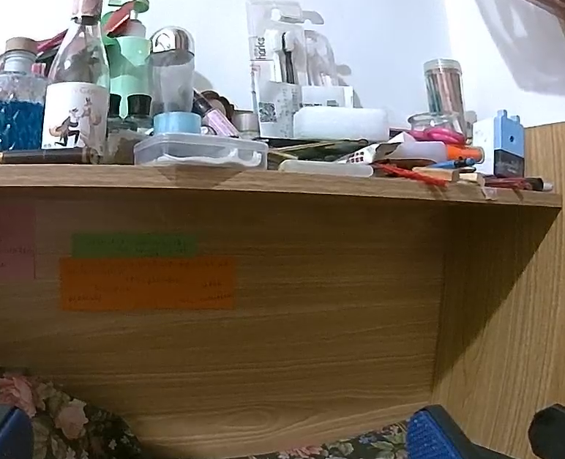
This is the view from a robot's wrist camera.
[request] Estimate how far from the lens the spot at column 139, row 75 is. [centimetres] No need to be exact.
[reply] 41 cm
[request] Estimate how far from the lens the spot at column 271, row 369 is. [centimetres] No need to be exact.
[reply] 56 cm
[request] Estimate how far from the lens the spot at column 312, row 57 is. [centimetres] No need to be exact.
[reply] 53 cm
